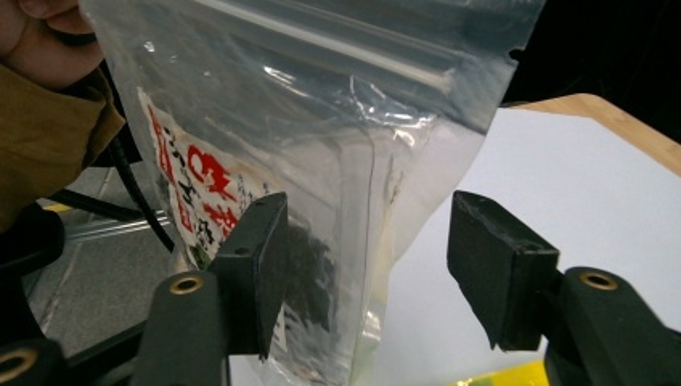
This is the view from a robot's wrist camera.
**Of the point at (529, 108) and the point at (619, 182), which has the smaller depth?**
point at (619, 182)

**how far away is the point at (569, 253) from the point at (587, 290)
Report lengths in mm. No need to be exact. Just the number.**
285

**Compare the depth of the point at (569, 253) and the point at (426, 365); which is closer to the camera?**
point at (426, 365)

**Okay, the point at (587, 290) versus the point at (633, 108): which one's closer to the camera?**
point at (587, 290)

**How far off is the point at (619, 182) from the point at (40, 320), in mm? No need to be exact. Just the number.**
1456

